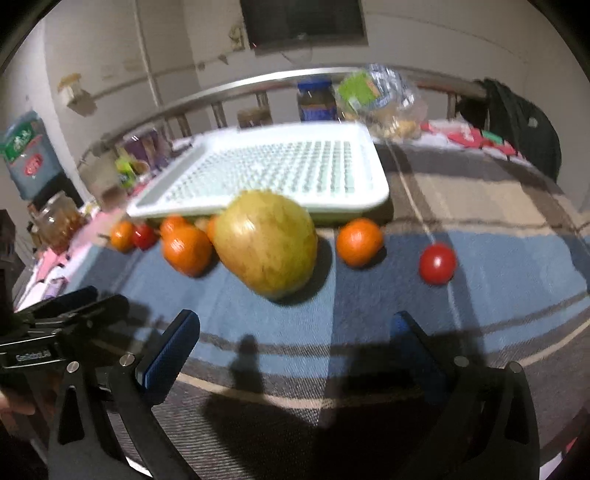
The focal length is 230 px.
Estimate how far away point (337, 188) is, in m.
0.239
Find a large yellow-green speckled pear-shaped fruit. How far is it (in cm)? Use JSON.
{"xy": [267, 242], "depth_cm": 12.9}
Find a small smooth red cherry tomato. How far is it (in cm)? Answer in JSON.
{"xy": [437, 264], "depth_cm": 13.8}
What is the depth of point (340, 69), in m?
0.437
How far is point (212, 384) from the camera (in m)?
0.121
